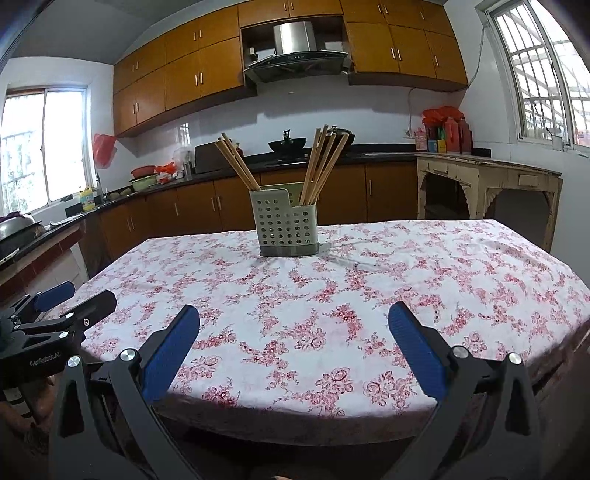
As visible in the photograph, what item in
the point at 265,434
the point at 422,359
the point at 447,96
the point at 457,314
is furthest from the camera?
the point at 447,96

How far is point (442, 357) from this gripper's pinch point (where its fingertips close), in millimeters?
86

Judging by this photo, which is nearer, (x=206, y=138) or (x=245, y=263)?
(x=245, y=263)

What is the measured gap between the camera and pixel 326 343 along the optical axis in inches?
9.68

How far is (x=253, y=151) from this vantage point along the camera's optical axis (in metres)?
2.065

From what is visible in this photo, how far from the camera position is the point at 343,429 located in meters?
0.157

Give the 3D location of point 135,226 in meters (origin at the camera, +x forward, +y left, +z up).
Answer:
(1.614, 1.375, 0.119)

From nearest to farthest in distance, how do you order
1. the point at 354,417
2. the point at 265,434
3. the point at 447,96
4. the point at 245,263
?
the point at 354,417
the point at 265,434
the point at 245,263
the point at 447,96

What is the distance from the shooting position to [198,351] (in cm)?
24.5

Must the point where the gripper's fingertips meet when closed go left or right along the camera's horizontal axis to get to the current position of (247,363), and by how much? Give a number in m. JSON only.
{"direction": "left", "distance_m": 0.054}

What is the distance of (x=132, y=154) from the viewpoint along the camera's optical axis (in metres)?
2.093

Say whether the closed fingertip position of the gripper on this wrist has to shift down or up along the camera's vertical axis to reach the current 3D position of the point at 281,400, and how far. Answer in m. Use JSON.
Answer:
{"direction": "down", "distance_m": 0.118}

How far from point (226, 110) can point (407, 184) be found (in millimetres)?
1806

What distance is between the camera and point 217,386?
19.6 centimetres

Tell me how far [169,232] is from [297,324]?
195.2cm

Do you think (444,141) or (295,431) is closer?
(295,431)

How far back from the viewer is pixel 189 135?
2057mm

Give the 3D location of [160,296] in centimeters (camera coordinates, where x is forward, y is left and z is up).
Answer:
(36.5, 25.2, -10.6)

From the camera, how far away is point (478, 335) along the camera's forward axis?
0.650 feet

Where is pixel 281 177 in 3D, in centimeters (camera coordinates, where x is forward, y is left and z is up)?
(158.6, 9.1, 44.3)

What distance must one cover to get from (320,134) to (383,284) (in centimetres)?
25.9

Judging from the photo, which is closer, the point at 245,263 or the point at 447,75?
the point at 245,263

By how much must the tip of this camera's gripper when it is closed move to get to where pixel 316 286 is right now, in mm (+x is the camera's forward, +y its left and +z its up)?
(233, -34, -39)

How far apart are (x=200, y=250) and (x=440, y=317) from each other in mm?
548

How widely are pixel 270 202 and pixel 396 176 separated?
4.459 ft

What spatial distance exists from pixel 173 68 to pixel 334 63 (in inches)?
57.74

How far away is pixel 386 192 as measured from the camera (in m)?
1.540
